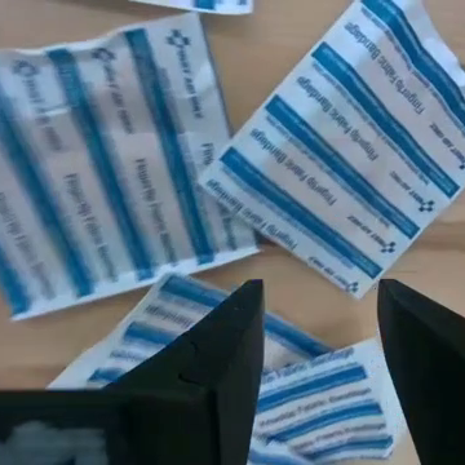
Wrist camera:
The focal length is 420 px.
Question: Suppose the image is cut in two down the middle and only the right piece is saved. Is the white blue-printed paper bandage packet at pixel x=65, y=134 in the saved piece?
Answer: No

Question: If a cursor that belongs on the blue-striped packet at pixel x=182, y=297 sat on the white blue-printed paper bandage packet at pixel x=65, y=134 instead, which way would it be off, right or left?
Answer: Left

